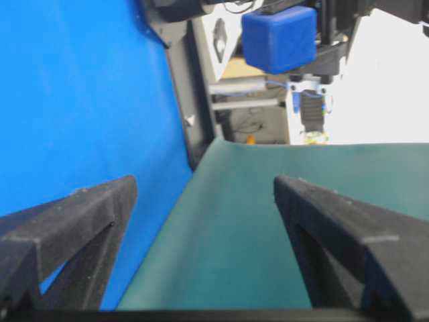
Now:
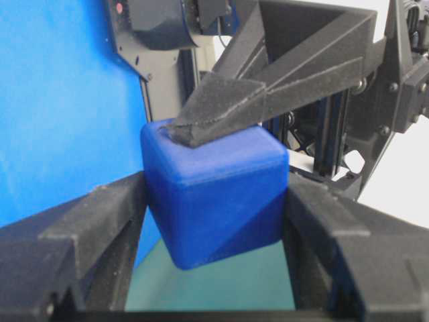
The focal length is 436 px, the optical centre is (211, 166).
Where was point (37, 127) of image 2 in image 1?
[105, 81]
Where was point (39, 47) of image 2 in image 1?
[100, 20]
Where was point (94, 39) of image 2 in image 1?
[129, 15]
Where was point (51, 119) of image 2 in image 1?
[112, 75]
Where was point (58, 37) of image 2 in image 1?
[109, 14]
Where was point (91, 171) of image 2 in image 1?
[140, 119]
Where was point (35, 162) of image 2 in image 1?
[106, 107]
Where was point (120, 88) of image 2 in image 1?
[150, 55]
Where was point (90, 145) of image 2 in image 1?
[137, 98]
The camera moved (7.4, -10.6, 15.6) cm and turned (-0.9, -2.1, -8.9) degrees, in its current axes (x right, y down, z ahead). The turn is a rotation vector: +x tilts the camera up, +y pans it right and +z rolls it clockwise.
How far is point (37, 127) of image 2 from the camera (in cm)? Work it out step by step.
In image 1: (105, 81)
Lens distortion: small
Corrected for the turn = (105, 81) rotated by (0.9, 2.1, 8.9) degrees = (136, 60)
Shift in x = 136 - 37 = 99 px
Pixels from centre = 136 - 211 = -75 px
Depth = (focal length · move right - pixels from centre · move ahead) / shift = (436 · 7.4 - (-75) · 15.6) / 99 = (3226.4 - (-1170)) / 99 = 4396.4 / 99 = 44.4 cm
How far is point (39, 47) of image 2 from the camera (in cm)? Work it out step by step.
In image 1: (100, 20)
Lens distortion: small
Corrected for the turn = (100, 20) rotated by (0.9, 2.1, 8.9) degrees = (141, -1)
Shift in x = 141 - 39 = 102 px
Pixels from centre = 141 - 211 = -70 px
Depth = (focal length · move right - pixels from centre · move ahead) / shift = (436 · 7.4 - (-70) · 15.6) / 102 = (3226.4 - (-1092)) / 102 = 4318.4 / 102 = 42.3 cm
